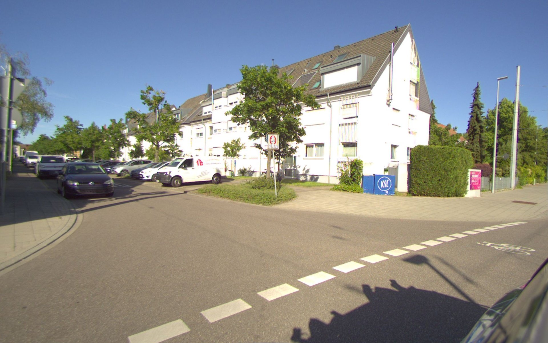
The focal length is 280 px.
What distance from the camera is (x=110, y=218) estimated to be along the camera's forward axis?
7.63 m

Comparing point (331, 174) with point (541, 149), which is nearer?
point (331, 174)

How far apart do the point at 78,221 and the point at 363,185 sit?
13.4 metres

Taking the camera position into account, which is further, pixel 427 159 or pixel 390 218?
pixel 427 159

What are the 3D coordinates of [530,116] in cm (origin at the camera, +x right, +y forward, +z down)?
(4249, 4622, -816)

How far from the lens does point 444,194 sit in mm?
15533

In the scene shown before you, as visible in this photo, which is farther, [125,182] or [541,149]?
[541,149]

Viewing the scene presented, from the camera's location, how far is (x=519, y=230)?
757 centimetres

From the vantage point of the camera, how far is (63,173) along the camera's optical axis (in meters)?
11.7

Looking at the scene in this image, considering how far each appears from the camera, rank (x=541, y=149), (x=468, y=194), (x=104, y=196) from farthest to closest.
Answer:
(x=541, y=149) → (x=468, y=194) → (x=104, y=196)

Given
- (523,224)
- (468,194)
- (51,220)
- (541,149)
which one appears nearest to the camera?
(51,220)

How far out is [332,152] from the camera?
22304 mm

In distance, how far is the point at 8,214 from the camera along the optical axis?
7.43 metres

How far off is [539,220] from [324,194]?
8.00m

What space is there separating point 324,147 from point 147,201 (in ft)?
51.2

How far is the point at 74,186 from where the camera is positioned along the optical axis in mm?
10998

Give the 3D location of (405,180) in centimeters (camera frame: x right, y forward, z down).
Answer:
(774, 1628, 67)

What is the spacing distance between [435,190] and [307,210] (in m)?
9.14

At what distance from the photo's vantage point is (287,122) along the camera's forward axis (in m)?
14.6

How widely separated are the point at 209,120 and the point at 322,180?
19.1 metres

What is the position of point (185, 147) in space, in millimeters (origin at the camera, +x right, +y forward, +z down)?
(-12484, 41674, -2871)

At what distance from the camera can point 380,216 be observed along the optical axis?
9.53 metres

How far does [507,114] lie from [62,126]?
296ft
